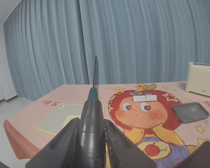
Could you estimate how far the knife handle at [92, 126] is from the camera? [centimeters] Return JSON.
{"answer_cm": 6.7}

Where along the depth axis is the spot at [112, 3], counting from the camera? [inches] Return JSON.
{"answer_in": 30.8}

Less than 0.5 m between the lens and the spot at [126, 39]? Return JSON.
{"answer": false}

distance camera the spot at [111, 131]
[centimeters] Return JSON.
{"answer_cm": 6.7}

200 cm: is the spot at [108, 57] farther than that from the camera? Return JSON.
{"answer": false}

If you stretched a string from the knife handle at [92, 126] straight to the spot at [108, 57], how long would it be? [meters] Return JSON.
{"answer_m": 1.100}

